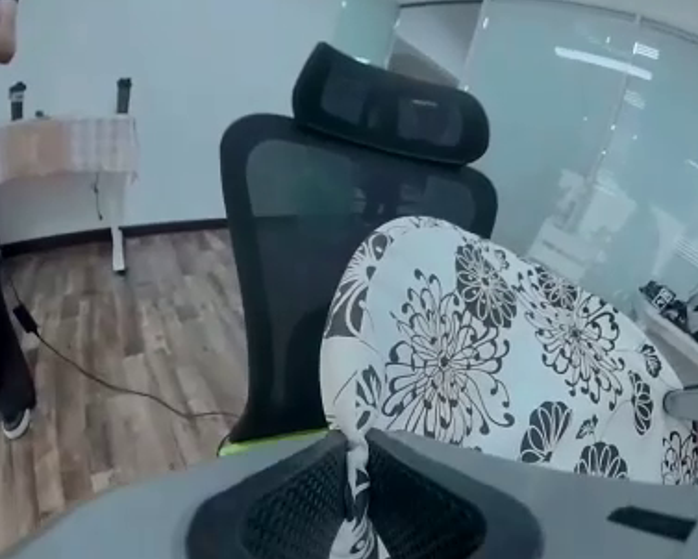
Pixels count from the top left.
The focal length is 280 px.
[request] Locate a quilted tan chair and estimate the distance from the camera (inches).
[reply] I don't see the quilted tan chair anywhere in the frame.
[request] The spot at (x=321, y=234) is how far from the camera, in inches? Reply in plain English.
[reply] About 15.9 inches from the camera.
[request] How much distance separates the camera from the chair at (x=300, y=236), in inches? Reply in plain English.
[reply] Depth: 15.5 inches.
